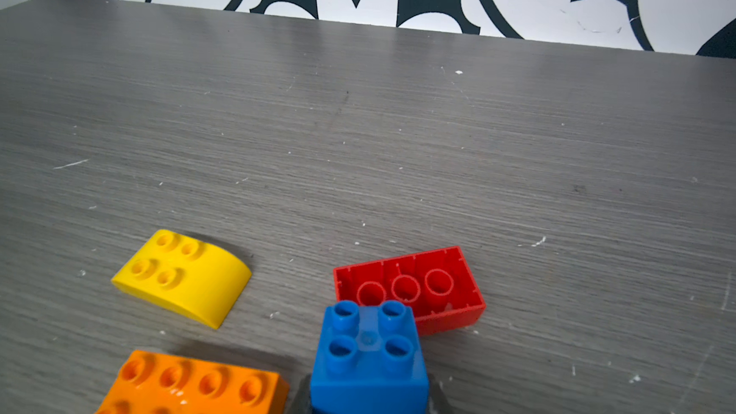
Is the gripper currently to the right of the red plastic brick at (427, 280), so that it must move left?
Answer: No.
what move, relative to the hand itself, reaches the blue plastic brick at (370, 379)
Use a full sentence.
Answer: In the tool frame, the blue plastic brick at (370, 379) is offset from the fingertips by 1 millimeter to the left, 24 millimeters up and 15 millimeters back.
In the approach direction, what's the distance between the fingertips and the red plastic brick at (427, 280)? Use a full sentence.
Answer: Along the gripper's pointing direction, the red plastic brick at (427, 280) lies ahead of the fingertips by 39 millimeters.
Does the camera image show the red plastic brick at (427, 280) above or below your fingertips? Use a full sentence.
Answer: In the camera image, the red plastic brick at (427, 280) is above the fingertips.
